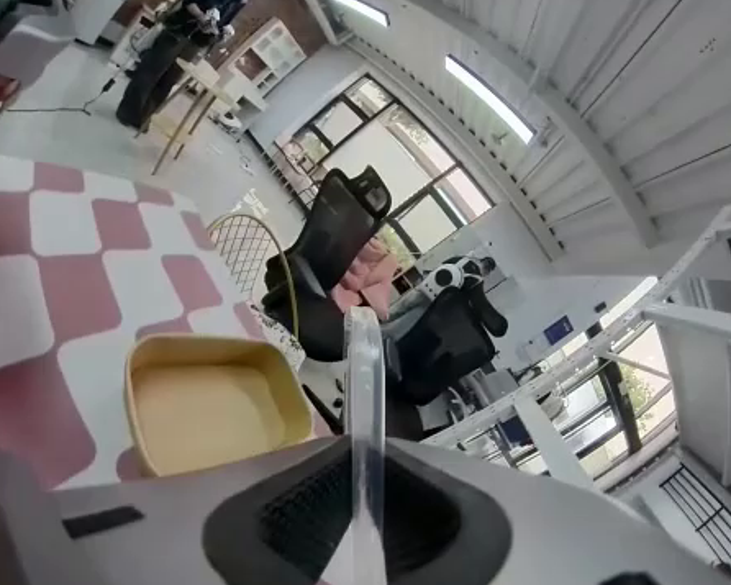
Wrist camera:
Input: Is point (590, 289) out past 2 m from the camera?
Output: Yep
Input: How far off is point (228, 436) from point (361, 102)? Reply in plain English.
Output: A straight line from point (361, 102) to point (228, 436) would be 5.22 m long.
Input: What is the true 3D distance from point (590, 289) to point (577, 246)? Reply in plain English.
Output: Point (590, 289) and point (577, 246) are 0.95 m apart.
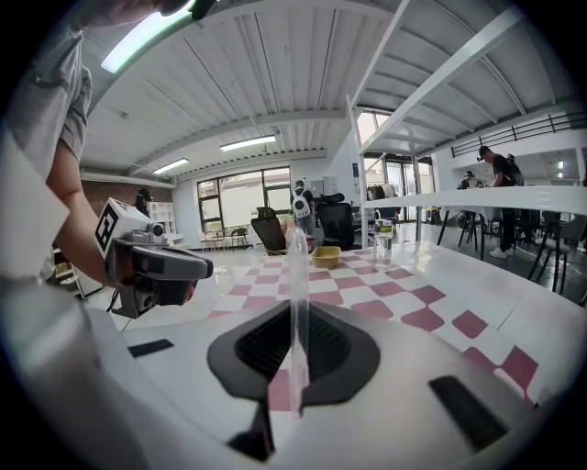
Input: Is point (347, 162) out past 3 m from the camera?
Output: Yep
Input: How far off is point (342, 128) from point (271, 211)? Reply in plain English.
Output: A straight line from point (271, 211) to point (342, 128) would be 2.37 m long.
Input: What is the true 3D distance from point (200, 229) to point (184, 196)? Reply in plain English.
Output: Point (200, 229) and point (184, 196) are 1.37 m apart.
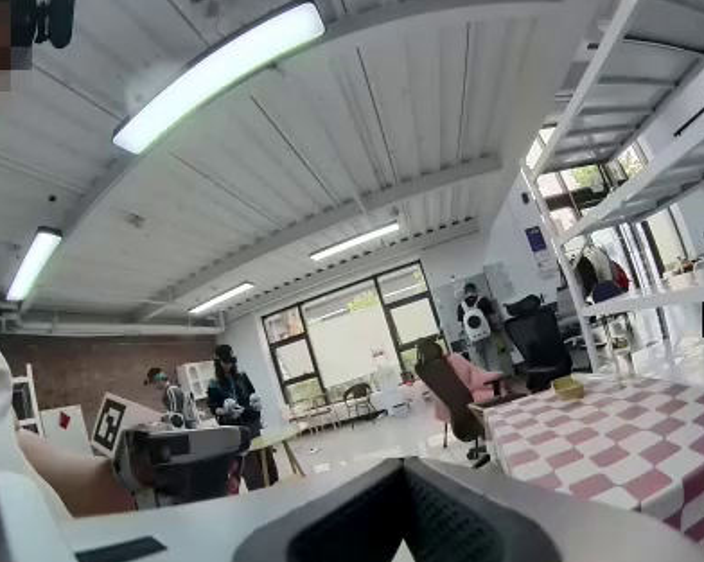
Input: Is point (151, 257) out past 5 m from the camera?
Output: Nope
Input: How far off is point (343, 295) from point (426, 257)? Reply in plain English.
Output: A straight line from point (426, 257) to point (343, 295) would be 1.59 m long.
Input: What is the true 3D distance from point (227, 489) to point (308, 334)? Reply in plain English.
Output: Point (227, 489) and point (308, 334) are 4.62 m apart.
